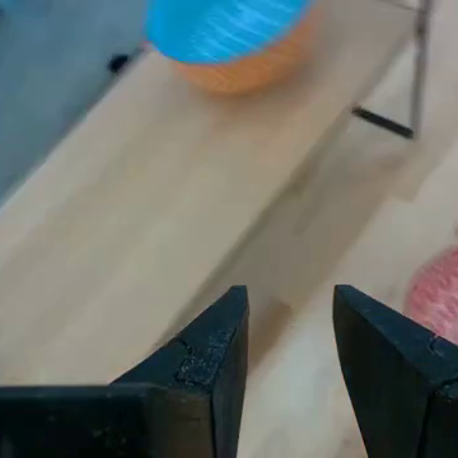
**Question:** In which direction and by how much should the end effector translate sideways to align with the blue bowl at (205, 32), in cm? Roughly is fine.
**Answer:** Left 4cm.

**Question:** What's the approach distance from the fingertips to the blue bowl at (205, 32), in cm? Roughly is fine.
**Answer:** 22cm.

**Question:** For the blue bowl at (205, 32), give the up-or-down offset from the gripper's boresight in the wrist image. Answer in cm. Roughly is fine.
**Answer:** Up 9cm.

